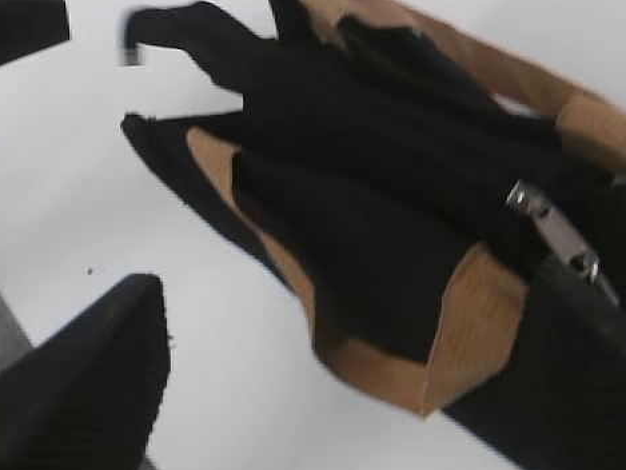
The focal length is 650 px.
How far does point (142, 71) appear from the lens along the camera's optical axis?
22.88 inches

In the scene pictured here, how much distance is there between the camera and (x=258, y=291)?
1.486 ft

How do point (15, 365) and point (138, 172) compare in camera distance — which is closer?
point (15, 365)

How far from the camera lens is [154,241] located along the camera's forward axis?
512 millimetres

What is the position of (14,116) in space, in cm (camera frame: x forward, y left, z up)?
(64.1, 28.5, 11.4)

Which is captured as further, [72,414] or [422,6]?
[422,6]

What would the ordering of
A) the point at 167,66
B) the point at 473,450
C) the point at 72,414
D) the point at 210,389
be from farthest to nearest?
the point at 167,66 → the point at 210,389 → the point at 473,450 → the point at 72,414

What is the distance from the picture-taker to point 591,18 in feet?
1.321

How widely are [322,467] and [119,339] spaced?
1.042 feet

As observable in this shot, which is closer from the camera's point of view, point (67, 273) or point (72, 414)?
point (72, 414)

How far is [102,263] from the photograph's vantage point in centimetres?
53.0

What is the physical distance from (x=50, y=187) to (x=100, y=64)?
122mm

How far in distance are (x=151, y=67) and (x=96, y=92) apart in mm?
60

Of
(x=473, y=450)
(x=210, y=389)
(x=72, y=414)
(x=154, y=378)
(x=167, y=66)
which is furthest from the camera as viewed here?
(x=167, y=66)

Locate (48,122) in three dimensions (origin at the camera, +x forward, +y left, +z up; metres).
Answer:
(0.616, 0.243, 0.105)

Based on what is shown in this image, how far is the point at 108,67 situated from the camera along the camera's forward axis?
60.3cm

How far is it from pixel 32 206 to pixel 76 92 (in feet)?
0.364

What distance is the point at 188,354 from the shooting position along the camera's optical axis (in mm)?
464

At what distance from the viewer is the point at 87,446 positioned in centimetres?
9.2

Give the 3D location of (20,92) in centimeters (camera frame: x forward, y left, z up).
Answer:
(64.9, 28.2, 13.9)

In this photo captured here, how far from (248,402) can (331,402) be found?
0.059 meters

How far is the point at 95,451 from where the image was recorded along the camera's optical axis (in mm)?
95
